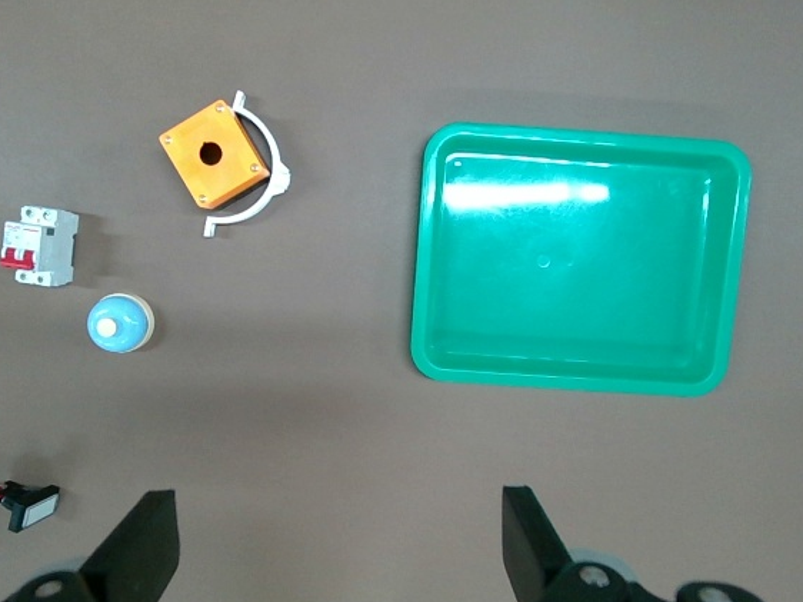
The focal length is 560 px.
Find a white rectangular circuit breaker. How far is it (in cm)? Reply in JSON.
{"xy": [37, 245], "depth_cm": 52.5}
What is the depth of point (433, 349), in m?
0.584
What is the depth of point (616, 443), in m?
0.603
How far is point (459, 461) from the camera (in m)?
0.607
